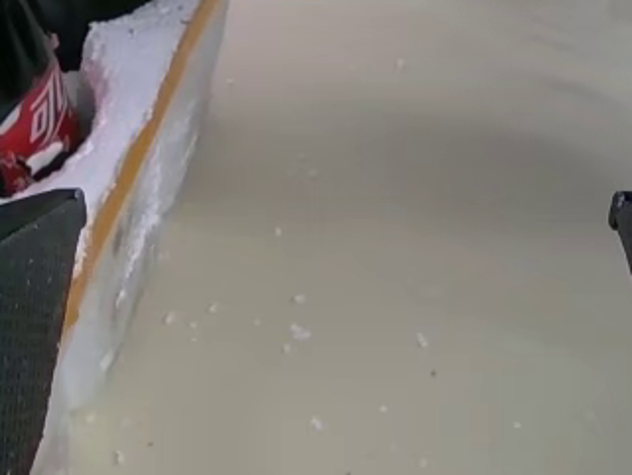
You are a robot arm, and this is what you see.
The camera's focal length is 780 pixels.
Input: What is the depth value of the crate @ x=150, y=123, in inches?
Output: It's 8.4 inches away.
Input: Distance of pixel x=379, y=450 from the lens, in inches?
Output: It's roughly 10.4 inches from the lens.
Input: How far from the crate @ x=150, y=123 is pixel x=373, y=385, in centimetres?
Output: Looks like 12.4 centimetres.
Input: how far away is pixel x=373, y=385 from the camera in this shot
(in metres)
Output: It's about 0.278 metres away.
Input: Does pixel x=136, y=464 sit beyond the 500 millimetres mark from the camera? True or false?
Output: false
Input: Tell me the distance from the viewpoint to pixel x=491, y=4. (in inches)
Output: 16.5 inches.
